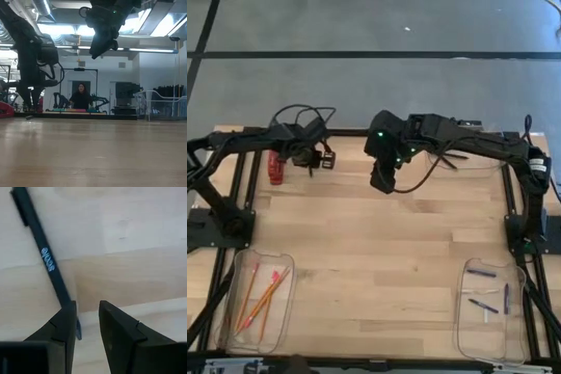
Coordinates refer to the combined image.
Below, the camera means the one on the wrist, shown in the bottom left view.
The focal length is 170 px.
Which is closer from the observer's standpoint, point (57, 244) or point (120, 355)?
point (120, 355)

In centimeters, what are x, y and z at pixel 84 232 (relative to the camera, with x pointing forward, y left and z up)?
(14.2, 0.8, 4.1)

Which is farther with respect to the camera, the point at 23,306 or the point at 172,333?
the point at 172,333

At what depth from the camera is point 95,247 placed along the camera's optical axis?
145 millimetres

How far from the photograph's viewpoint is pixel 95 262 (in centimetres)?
14.6

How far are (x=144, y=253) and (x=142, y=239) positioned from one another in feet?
0.041

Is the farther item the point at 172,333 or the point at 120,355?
the point at 172,333

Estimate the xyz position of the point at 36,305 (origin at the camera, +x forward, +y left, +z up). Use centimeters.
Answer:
(14.1, 4.9, -2.2)

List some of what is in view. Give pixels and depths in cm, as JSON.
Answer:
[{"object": "thin black pen", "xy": [43, 259], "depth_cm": 13.4}]

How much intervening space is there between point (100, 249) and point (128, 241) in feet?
0.084

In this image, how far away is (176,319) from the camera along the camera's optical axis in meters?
0.161

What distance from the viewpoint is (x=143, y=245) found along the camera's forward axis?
0.151 meters

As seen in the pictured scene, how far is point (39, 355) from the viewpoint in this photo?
0.112ft

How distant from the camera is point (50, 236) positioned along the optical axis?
0.453 ft

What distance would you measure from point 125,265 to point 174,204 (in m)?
0.066

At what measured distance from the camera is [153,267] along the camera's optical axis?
154 mm

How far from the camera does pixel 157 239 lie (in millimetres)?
153

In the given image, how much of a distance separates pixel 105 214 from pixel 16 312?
0.371 feet
